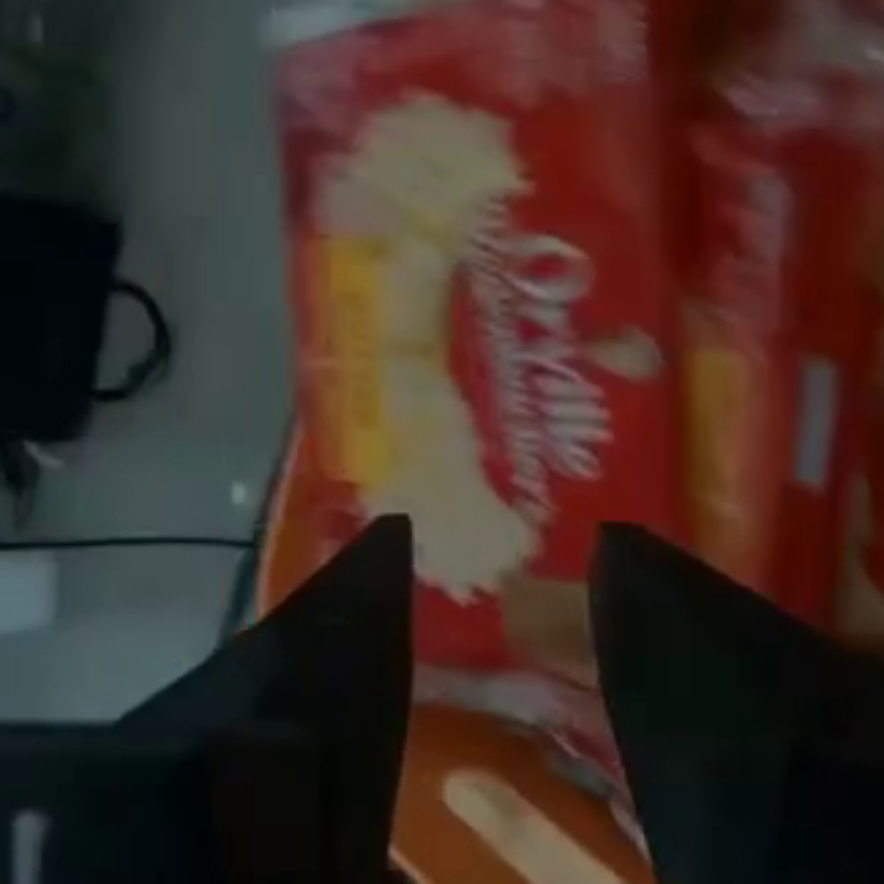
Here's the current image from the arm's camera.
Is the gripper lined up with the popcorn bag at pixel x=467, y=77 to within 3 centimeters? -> no
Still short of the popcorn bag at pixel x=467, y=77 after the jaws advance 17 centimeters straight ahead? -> no
